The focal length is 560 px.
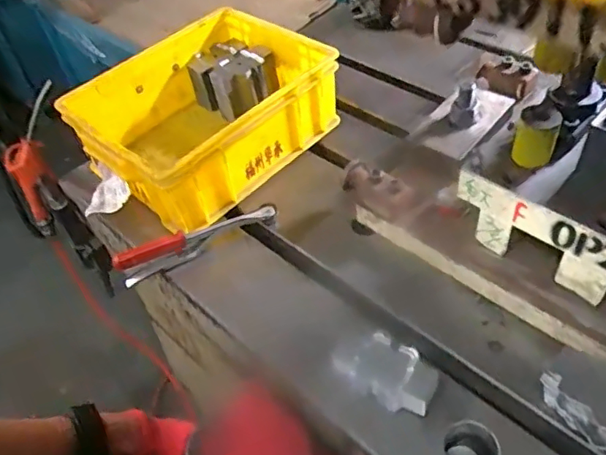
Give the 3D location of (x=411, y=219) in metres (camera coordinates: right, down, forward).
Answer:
(0.140, -0.011, 0.721)

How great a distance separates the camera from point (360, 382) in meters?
0.588

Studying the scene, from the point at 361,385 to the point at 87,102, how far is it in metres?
0.656

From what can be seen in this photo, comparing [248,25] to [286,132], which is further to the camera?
[248,25]

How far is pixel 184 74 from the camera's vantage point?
1.007m

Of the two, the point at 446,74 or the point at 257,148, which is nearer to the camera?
the point at 257,148

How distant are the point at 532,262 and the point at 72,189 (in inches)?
29.85

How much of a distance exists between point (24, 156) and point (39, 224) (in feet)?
0.456

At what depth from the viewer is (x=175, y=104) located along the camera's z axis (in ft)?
3.437

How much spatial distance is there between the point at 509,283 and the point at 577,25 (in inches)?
11.80

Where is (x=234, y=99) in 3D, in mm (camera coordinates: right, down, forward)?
(-117, -218, 963)

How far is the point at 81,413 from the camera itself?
55.9 cm

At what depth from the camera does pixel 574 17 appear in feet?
1.446

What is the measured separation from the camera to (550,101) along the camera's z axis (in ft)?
2.076

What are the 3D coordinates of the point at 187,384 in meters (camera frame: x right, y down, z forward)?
(-0.335, 0.455, 1.634)

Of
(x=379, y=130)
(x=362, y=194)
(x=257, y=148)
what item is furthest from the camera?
(x=379, y=130)

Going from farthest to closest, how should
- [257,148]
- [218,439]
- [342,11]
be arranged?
[342,11] → [257,148] → [218,439]

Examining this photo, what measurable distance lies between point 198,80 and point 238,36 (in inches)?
4.27

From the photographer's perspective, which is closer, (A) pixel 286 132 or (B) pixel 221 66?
(A) pixel 286 132

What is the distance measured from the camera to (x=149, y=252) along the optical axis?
759 millimetres

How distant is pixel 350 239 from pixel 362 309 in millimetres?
99

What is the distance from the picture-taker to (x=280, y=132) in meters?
0.834

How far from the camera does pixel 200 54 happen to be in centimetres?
99.2
